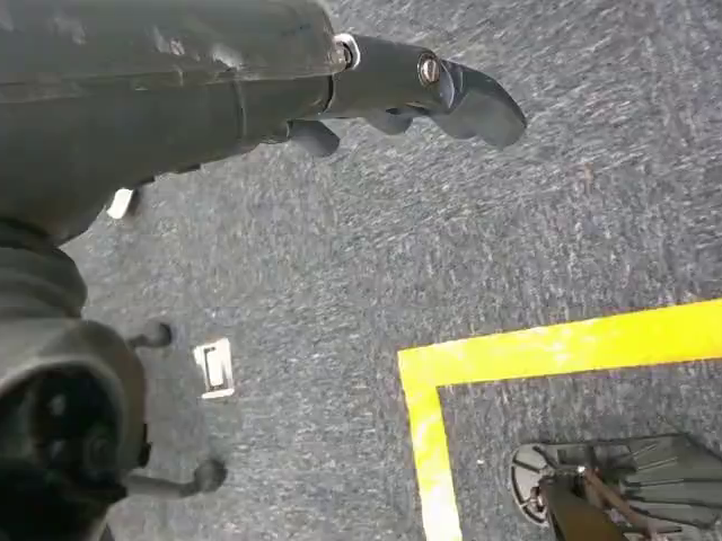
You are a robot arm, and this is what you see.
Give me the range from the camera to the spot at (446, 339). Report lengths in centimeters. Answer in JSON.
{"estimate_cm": 62.0}
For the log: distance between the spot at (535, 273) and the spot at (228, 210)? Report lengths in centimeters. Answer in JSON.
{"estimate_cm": 59.5}
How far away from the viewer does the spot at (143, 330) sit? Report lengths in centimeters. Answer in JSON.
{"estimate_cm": 106.6}
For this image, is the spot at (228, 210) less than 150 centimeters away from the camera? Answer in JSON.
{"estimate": true}
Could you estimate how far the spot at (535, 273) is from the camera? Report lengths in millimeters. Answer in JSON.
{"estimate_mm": 551}
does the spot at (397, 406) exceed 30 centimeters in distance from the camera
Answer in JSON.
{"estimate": true}
